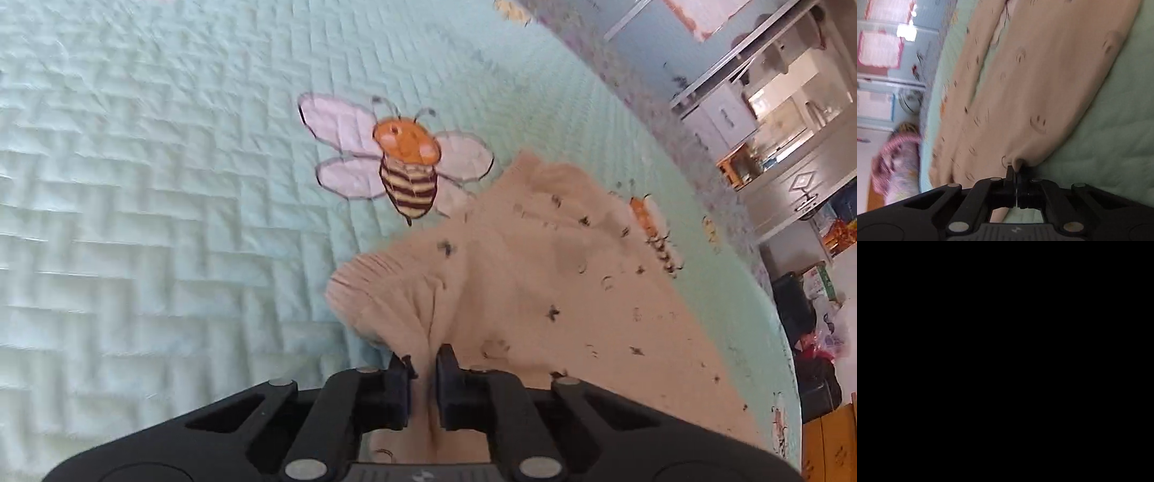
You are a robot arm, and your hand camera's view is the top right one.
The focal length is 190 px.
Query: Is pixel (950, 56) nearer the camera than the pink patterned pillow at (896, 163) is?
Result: Yes
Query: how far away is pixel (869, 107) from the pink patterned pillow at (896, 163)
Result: 151.4 centimetres
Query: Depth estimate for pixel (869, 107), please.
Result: 219.5 centimetres
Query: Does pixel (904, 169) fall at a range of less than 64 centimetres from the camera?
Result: No
